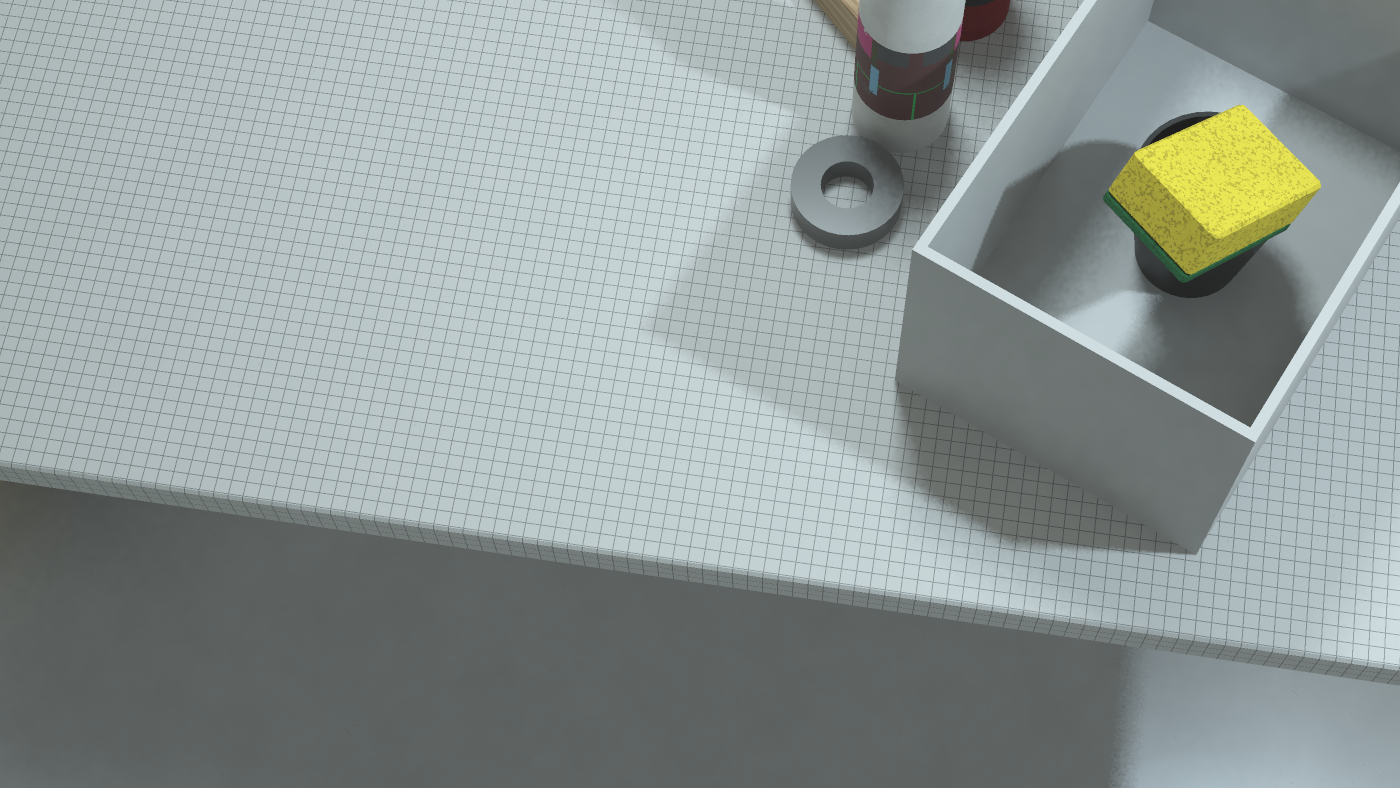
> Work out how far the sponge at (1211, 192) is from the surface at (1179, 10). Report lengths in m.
Around 0.24 m.
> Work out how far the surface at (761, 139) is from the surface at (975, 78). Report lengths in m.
Around 0.14 m.
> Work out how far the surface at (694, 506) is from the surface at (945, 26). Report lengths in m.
Around 0.31 m.
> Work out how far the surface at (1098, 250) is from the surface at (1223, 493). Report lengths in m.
Around 0.22 m.
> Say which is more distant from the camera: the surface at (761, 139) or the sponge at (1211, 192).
The surface at (761, 139).
